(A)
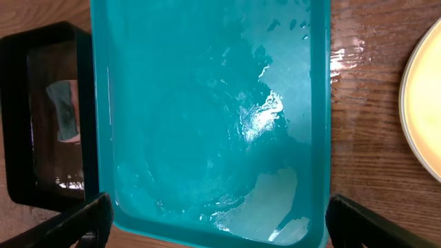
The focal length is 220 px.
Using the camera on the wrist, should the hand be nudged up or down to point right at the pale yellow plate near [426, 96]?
up

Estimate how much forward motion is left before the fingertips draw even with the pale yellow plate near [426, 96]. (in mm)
110

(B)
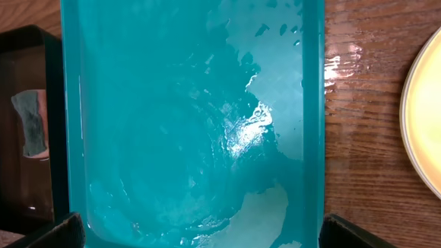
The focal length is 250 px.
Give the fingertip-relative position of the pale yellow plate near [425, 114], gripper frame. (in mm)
174 to the right / 7 up / 109 forward

